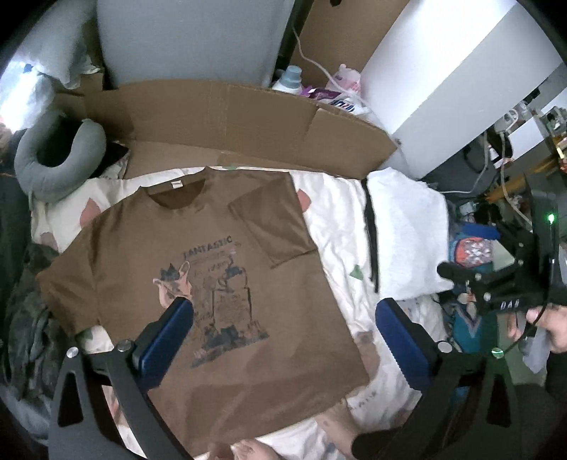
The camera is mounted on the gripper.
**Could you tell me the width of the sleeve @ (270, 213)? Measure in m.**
I'd say 0.144 metres.

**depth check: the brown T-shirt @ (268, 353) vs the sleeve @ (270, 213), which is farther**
the sleeve

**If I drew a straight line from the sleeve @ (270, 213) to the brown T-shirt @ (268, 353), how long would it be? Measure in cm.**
They're about 33.7 centimetres apart.

